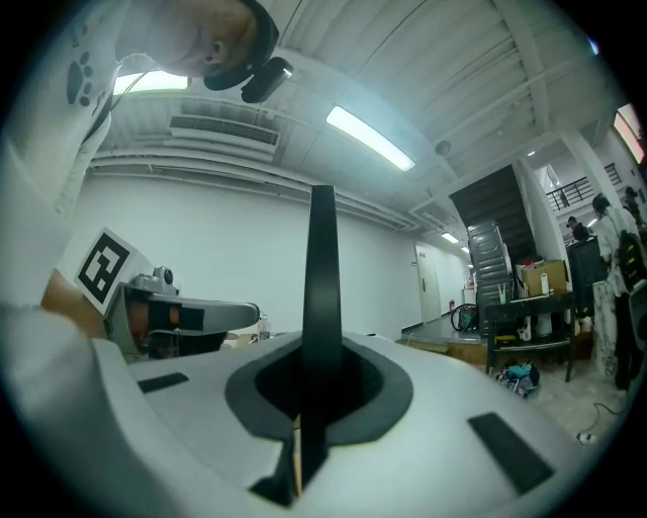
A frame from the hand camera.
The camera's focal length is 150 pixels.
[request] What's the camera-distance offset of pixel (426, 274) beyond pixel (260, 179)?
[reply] 1.76m
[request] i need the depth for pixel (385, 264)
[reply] 2.77m
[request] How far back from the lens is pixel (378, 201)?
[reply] 2.76m
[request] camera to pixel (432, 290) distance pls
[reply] 3.44m
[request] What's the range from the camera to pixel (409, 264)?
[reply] 3.18m
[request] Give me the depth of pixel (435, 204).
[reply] 2.58m
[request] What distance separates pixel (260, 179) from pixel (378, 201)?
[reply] 2.14m
